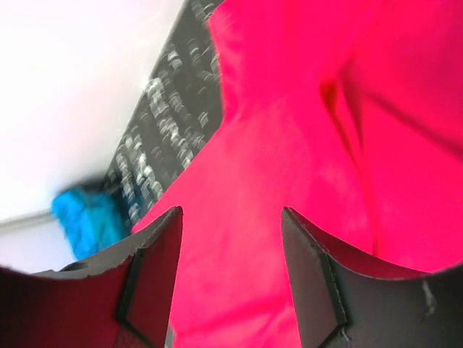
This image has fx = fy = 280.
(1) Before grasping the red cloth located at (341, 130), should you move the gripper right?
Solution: Yes.
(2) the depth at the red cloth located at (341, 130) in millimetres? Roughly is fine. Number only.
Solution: 232
